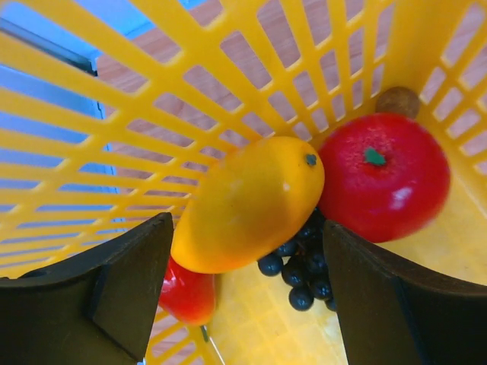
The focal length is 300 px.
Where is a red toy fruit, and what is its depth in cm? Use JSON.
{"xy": [388, 170], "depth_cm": 15.3}
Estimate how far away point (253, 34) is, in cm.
10.1
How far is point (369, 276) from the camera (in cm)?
9.0
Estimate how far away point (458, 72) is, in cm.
14.7
